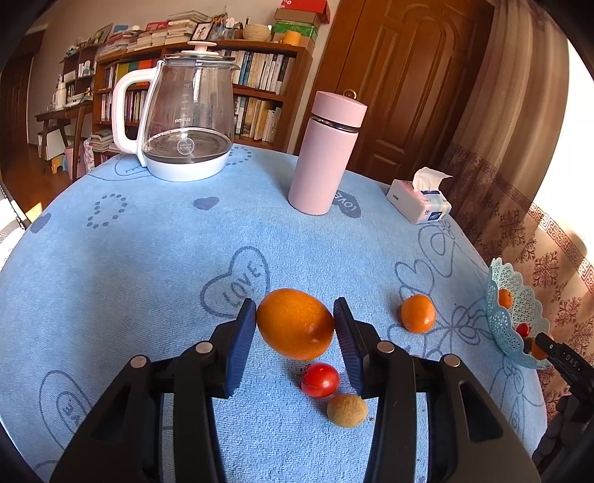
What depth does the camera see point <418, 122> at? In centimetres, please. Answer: 99.2
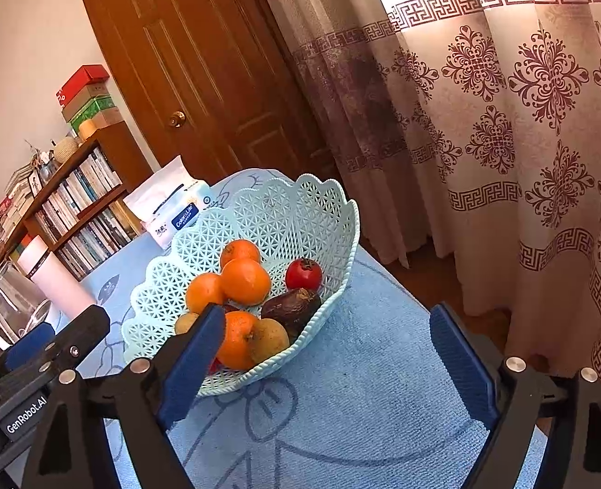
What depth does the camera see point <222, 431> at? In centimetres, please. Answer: 15.8
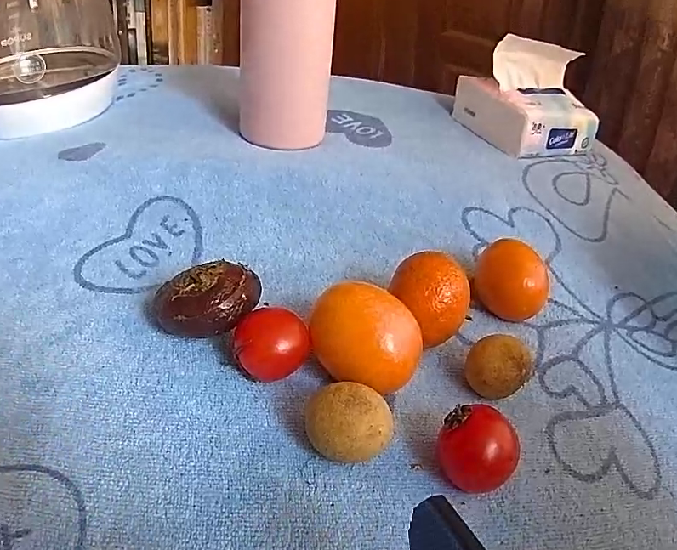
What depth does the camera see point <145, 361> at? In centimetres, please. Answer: 18.6
